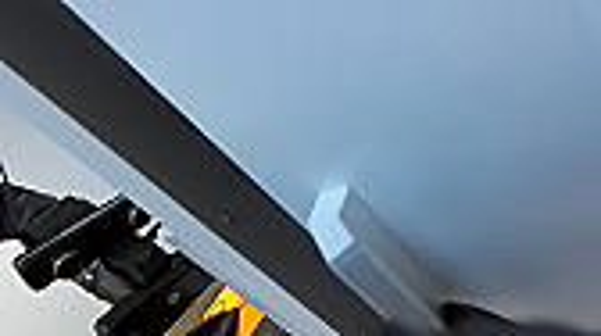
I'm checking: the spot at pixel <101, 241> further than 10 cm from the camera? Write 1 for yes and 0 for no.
1
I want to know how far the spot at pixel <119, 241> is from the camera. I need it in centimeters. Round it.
The depth is 25 cm.
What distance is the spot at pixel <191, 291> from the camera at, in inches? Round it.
10 in or so.
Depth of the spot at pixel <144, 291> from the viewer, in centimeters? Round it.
About 23 cm.
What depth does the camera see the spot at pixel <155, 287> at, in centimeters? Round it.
I'd estimate 24 cm.
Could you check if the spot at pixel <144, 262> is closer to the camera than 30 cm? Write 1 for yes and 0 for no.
1
